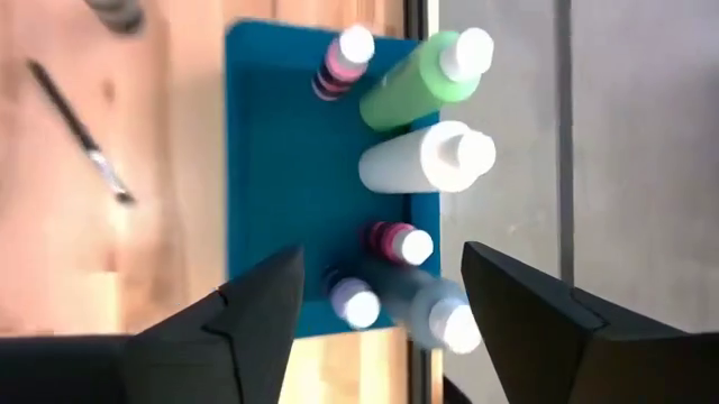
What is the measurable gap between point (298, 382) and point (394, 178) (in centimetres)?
22.5

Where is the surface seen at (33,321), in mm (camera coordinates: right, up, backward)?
(-264, -100, -296)

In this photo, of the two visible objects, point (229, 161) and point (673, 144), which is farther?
point (673, 144)

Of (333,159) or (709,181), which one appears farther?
(709,181)

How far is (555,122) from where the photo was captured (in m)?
1.504

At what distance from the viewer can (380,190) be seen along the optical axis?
1.171ft

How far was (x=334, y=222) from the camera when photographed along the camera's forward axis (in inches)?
14.63

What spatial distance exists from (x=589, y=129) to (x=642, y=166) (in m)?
0.355

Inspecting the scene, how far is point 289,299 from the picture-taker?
0.089m

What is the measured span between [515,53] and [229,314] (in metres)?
1.635

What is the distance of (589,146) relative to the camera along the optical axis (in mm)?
1562

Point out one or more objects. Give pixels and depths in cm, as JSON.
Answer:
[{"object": "green bottle", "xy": [425, 82], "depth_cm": 25.4}, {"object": "white bottle", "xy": [425, 159], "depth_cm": 25.2}, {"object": "purple-capped bottle", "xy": [354, 302], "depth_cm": 27.3}, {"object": "pink bottle", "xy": [342, 60], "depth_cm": 27.6}, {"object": "taller grey bottle", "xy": [433, 309], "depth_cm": 23.3}]

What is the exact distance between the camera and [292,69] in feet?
1.175

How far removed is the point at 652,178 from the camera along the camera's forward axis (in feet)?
5.507

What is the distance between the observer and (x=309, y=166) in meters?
0.364

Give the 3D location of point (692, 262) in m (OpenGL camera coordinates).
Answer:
(1.625, -0.305, -1.758)

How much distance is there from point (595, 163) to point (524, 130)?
40.3cm
